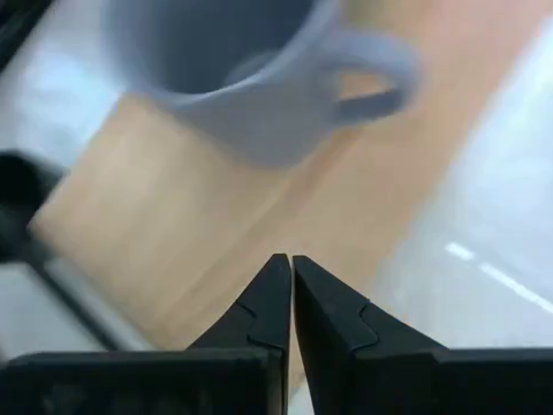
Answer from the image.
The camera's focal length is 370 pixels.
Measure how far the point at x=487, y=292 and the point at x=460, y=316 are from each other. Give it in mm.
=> 29 millimetres
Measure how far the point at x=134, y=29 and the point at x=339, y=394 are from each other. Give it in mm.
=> 156 millimetres
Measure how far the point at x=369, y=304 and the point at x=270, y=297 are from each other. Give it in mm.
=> 20 millimetres
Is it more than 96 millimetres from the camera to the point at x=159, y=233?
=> yes
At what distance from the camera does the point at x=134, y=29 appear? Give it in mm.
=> 154 millimetres
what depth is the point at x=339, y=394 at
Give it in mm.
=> 69 millimetres
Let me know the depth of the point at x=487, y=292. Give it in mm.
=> 306 millimetres
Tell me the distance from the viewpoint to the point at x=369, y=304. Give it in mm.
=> 76 millimetres
